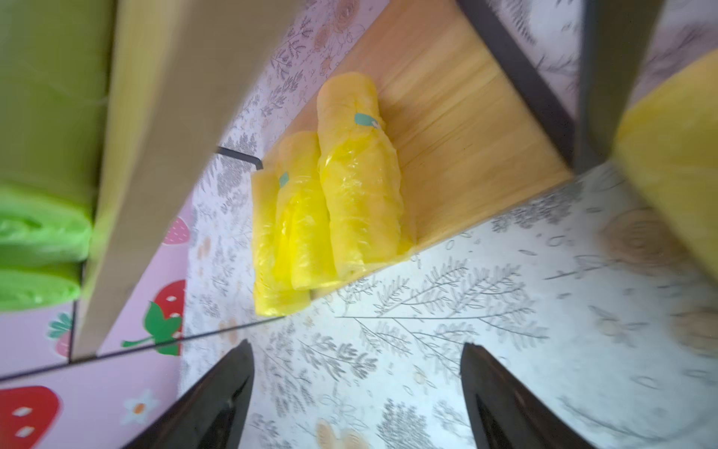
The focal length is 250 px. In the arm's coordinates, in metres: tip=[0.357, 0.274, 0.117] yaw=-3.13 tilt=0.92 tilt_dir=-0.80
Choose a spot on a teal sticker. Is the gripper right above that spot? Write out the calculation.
Teal sticker: pixel (362, 119)
Going straight down, the gripper lands at: (460, 318)
Offset right in the image ≈ -0.042 m
Offset up in the image ≈ 0.129 m
Image right, in the arm's axes = (cos(yaw), sin(yaw)) = (cos(-3.13), sin(-3.13)) = (-1.000, -0.012)
Image up, in the arm's axes = (-sin(yaw), cos(yaw)) = (0.012, -1.000)
Move = offset right · image right + offset up · image up = -0.042 · (-1.000, -0.012) + 0.129 · (0.012, -1.000) = (0.044, -0.128) m
Goal = tip + move = (0.357, 0.274) + (0.044, -0.128) = (0.401, 0.146) m
Distance to move = √(0.044² + (-0.128)²) = 0.135 m
Lined up (within 0.02 m)? 0.135 ≥ 0.02, so no
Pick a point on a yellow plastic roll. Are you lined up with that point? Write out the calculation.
Yellow plastic roll: pixel (275, 301)
Going straight down, the gripper lands at: (460, 318)
Offset right in the image ≈ -0.144 m
Offset up in the image ≈ 0.001 m
Image right, in the arm's axes = (cos(yaw), sin(yaw)) = (cos(-3.13), sin(-3.13)) = (-1.000, -0.012)
Image up, in the arm's axes = (-sin(yaw), cos(yaw)) = (0.012, -1.000)
Move = offset right · image right + offset up · image up = -0.144 · (-1.000, -0.012) + 0.001 · (0.012, -1.000) = (0.144, 0.001) m
Goal = tip + move = (0.357, 0.274) + (0.144, 0.001) = (0.501, 0.275) m
Distance to move = √(0.144² + 0.001²) = 0.144 m
Lined up (within 0.02 m)? 0.144 ≥ 0.02, so no
